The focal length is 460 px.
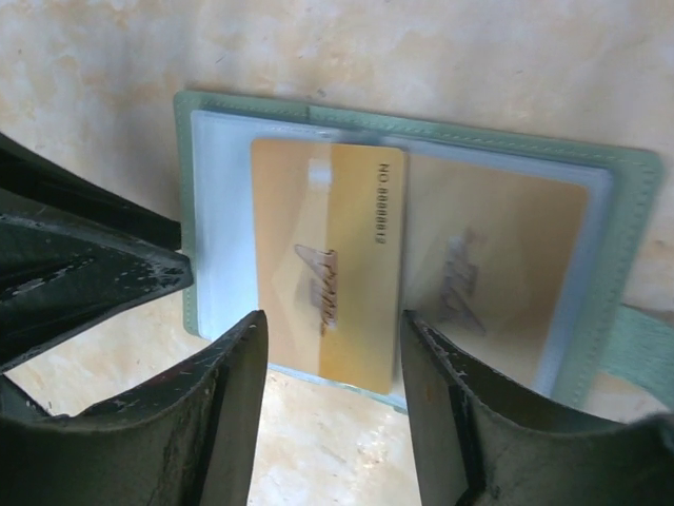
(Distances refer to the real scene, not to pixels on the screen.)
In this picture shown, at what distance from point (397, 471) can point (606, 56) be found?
16.1 centimetres

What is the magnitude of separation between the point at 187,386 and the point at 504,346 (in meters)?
0.100

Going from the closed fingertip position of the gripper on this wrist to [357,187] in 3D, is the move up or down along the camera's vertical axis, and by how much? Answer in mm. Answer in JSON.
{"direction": "up", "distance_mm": 42}

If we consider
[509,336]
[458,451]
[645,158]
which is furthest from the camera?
[509,336]

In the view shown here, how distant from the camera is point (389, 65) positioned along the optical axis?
0.447 ft

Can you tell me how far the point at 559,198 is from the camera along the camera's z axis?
0.124m

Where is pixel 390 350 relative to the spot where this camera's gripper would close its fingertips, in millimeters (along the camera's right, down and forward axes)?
(19, 12, 6)

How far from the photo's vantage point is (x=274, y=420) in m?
0.211

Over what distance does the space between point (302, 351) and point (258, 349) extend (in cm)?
4.7

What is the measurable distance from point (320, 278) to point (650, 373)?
0.103 m

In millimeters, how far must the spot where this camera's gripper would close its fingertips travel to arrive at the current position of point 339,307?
11

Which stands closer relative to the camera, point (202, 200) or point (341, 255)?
point (341, 255)

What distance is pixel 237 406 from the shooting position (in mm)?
101

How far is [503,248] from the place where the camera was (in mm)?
135

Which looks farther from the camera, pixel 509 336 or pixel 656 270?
pixel 509 336

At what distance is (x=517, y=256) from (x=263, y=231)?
0.281 ft

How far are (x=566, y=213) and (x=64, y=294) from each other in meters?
0.162

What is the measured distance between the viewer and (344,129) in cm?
14.9

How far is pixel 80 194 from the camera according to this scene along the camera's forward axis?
170mm

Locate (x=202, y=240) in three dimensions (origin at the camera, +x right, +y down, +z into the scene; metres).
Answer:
(-0.053, -0.005, 0.183)

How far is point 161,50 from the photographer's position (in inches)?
6.99

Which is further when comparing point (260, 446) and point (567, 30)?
point (260, 446)

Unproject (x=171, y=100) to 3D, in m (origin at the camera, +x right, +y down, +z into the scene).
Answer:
(-0.066, -0.061, 0.183)

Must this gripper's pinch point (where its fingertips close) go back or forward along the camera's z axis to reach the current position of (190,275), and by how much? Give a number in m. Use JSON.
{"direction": "forward", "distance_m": 0.029}

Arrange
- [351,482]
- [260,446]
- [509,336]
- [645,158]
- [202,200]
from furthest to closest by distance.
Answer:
1. [260,446]
2. [351,482]
3. [202,200]
4. [509,336]
5. [645,158]

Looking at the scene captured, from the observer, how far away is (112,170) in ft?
0.701

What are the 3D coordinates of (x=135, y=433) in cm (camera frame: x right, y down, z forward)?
(-2.4, 2.1, 5.3)
